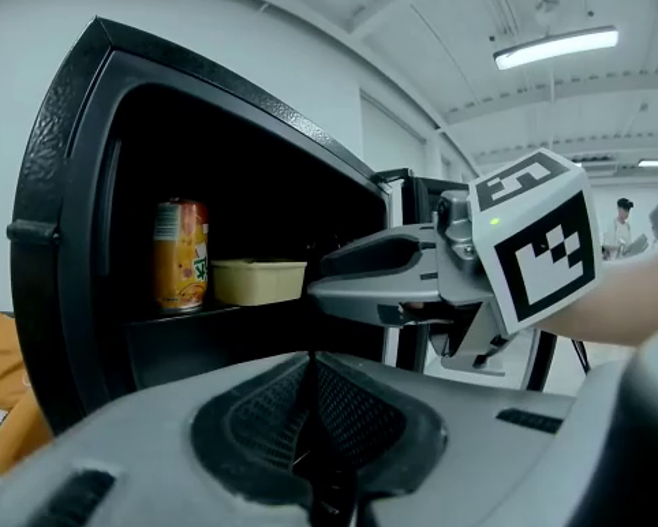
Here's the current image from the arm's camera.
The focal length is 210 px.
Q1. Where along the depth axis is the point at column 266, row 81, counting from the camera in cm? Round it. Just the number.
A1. 89

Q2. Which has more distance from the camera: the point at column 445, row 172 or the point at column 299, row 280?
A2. point at column 445, row 172

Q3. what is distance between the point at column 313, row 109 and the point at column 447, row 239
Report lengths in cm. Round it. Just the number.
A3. 139

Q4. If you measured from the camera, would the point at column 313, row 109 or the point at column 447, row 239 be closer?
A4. point at column 447, row 239

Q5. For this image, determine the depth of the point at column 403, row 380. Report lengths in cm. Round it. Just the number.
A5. 7

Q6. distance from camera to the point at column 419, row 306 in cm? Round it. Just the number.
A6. 13

